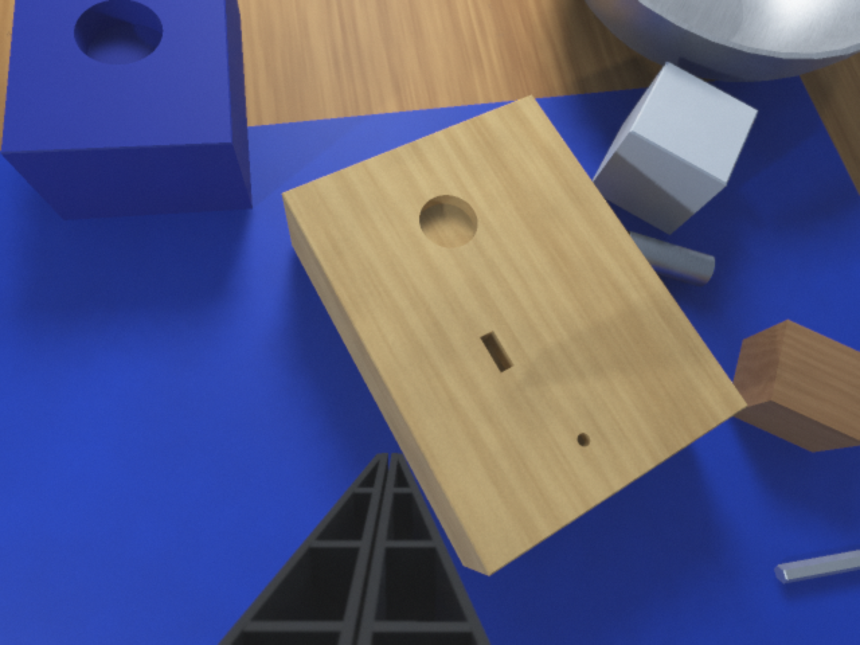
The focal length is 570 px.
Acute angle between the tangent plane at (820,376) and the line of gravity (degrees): 90
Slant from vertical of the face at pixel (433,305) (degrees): 90
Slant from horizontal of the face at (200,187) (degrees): 90
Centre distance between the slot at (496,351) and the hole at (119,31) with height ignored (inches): 7
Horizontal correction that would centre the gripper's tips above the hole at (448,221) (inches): 4
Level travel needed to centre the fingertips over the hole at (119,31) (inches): 7
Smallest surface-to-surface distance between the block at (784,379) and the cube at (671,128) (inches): 2
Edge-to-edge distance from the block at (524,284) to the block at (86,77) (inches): 1
